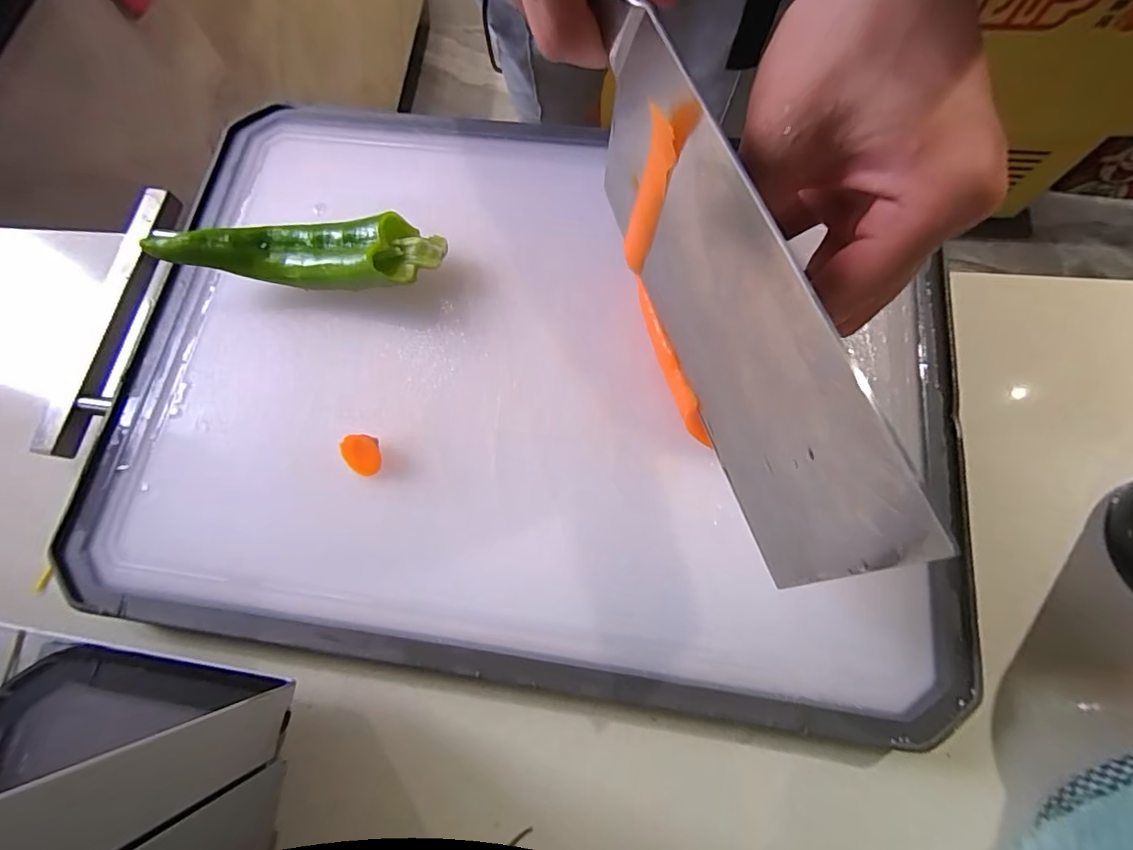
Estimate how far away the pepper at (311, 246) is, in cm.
23.1
